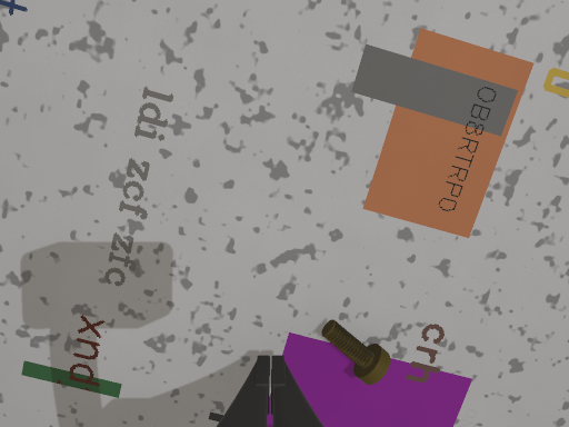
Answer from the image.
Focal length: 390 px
[request] Along the viewing direction, how far away is the bolt located at (365, 357)? In cm, please. Return JSON.
[reply] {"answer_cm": 14.9}
[request] How far off is the surface at (205, 251) from whoever took this picture? In cm, please. Return JSON.
[reply] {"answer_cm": 15.2}
[request] Estimate the distance between the camera and the surface at (279, 336). In cm, please. Return JSON.
[reply] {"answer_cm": 15.9}
[request] Measure the surface at (56, 5) to the bolt located at (365, 357), straight line. In cm, please. Return JSON.
[reply] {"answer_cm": 17.1}
